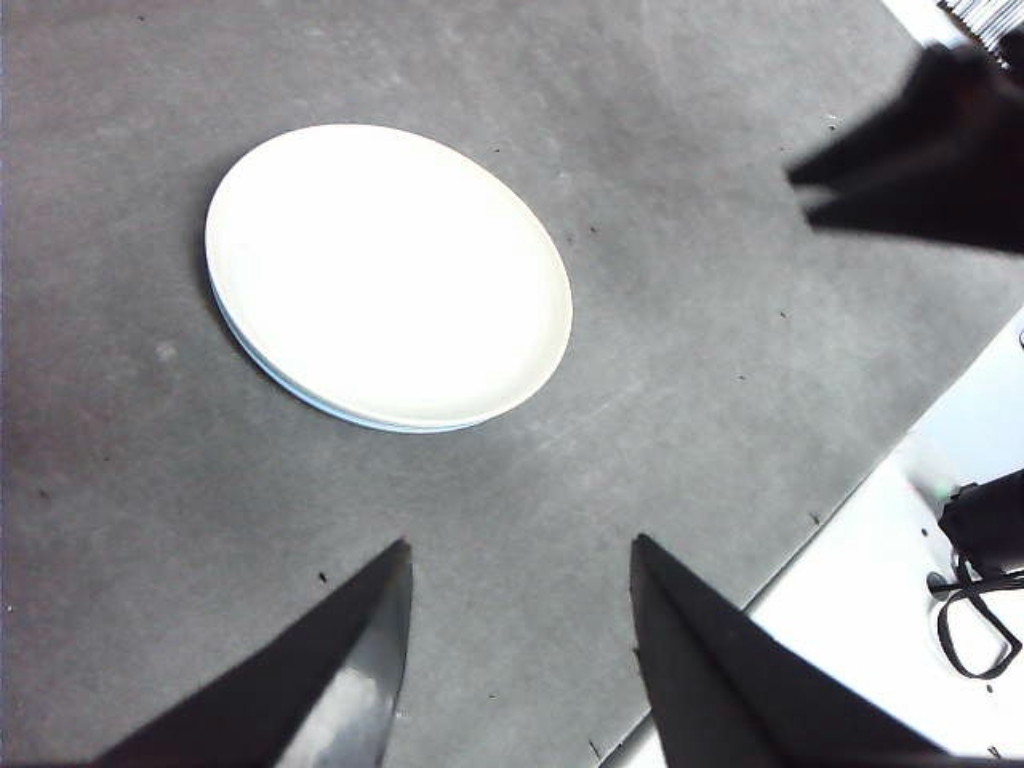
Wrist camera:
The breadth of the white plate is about 8.3 inches.
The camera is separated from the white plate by 16.7 inches.
